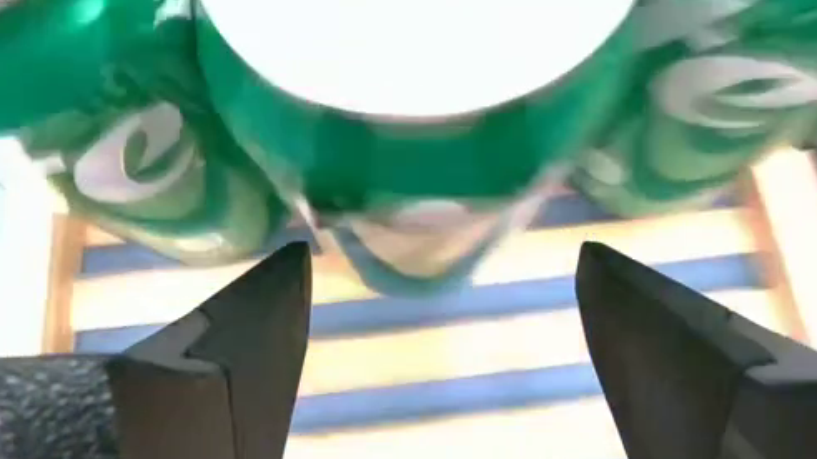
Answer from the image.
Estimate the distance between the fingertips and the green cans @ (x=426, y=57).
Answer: approx. 5.8 centimeters
